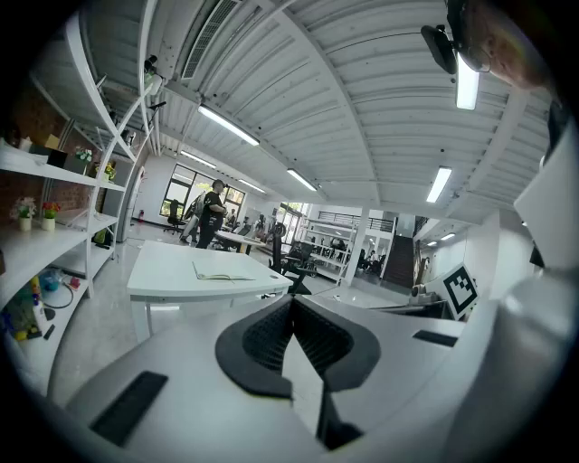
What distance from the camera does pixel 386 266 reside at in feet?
17.189

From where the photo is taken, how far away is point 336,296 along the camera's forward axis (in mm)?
2757

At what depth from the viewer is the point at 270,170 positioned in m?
4.073

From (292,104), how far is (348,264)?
426.3 cm

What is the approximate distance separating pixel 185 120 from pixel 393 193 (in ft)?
18.157

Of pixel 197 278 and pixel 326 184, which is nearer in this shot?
pixel 197 278

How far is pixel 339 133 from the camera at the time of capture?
192.8cm

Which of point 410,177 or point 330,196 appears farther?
point 330,196

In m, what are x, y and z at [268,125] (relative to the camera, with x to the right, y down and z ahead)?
(-0.410, -1.952, 2.149)

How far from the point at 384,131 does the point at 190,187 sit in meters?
6.187

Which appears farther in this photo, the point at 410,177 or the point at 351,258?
the point at 351,258

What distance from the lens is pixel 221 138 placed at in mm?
2800

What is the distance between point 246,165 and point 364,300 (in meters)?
5.097

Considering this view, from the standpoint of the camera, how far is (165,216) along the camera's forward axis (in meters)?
4.122

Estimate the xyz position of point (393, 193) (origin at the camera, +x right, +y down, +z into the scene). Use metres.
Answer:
(2.775, -0.998, 3.079)

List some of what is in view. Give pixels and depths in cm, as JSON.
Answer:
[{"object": "white table", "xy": [173, 279], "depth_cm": 40.4}, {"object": "open notebook", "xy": [222, 274], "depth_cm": 63.0}, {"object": "person", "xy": [212, 212], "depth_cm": 211.5}]

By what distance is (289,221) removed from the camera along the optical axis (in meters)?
4.952

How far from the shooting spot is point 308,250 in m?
2.901
